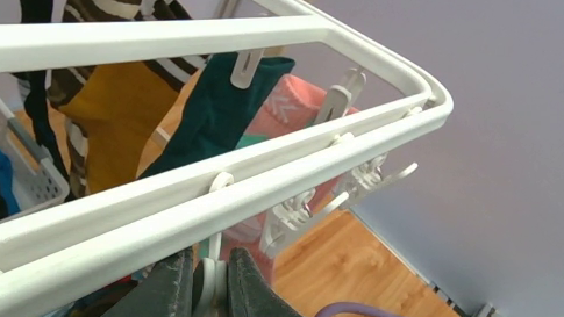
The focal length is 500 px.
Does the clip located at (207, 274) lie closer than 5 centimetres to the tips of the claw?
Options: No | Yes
Yes
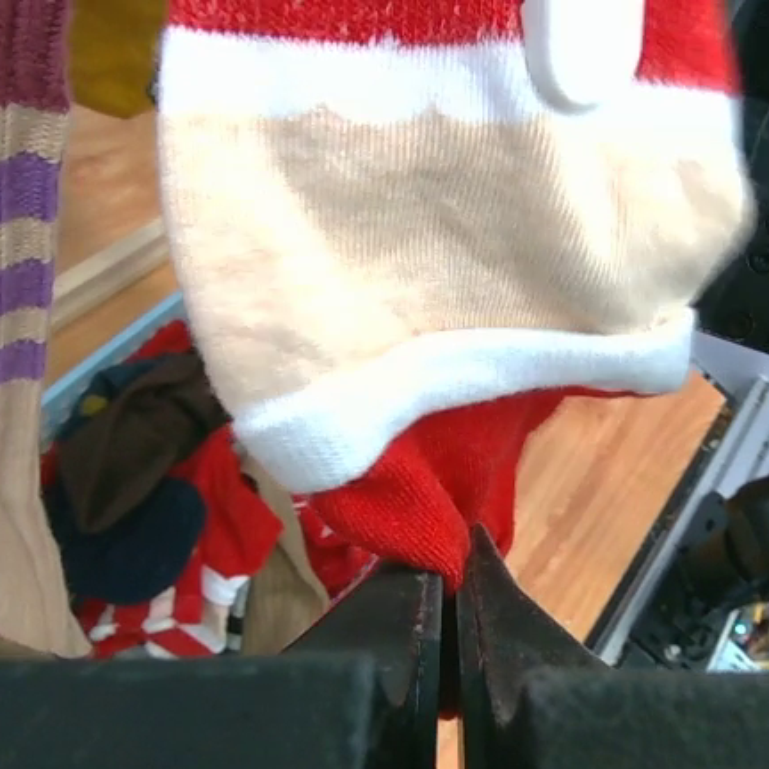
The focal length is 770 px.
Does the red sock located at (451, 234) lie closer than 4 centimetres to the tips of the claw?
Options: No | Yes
No
